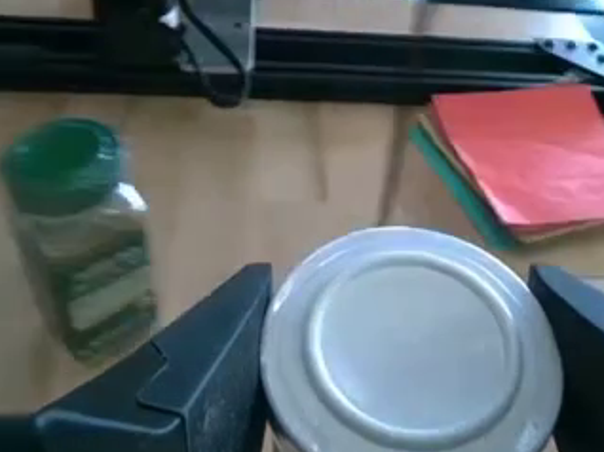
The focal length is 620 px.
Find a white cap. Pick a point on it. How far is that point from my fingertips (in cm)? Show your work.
Where the fingertips would meet: pixel (403, 290), depth ≈ 10.9 cm
White cap: pixel (411, 359), depth ≈ 8.7 cm
Forward = object depth - fingertip depth = 8.7 - 10.9 = -2.2 cm
Right of the fingertips ≈ -0.1 cm
Down from the fingertips ≈ 0.6 cm
Total distance = √(forward² + right² + down²) = √((-2.2)² + (-0.1)² + 0.6²) = 2.3 cm
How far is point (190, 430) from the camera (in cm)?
6.1
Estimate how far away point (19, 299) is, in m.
0.304
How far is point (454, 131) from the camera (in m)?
0.418
